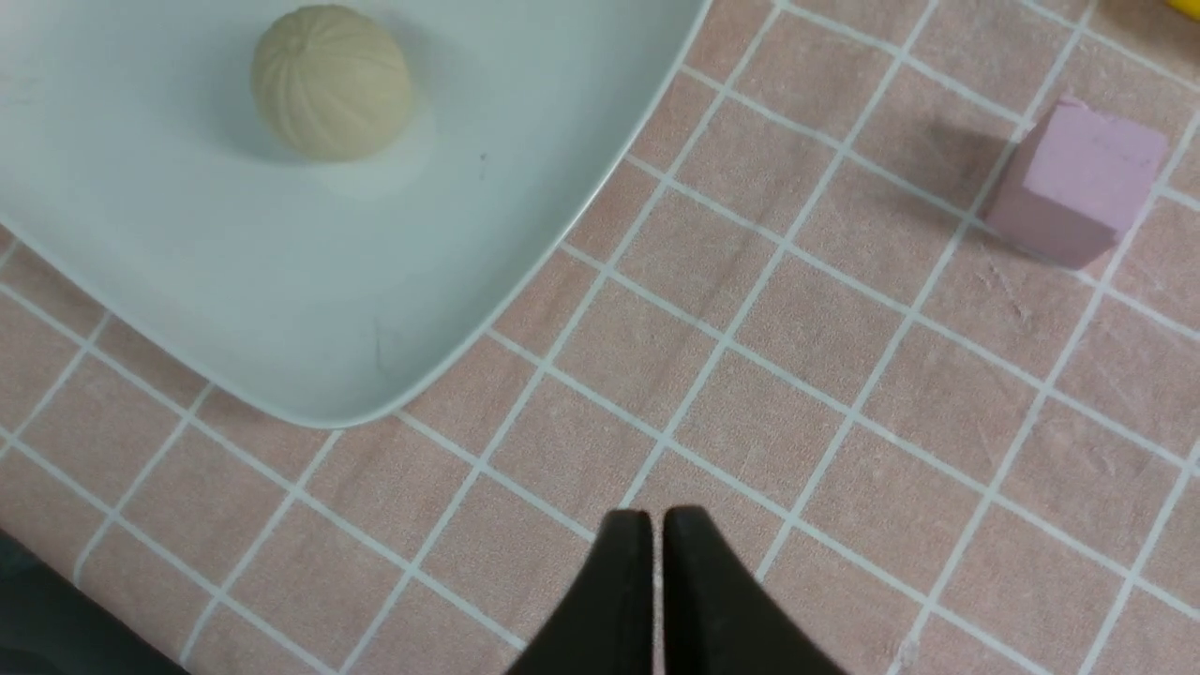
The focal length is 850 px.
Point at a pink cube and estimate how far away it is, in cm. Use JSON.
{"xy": [1089, 156], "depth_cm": 25.8}
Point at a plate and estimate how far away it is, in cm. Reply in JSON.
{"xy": [314, 277], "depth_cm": 29.7}
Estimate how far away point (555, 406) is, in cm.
28.7
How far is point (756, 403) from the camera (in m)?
0.283
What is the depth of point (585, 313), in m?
0.293
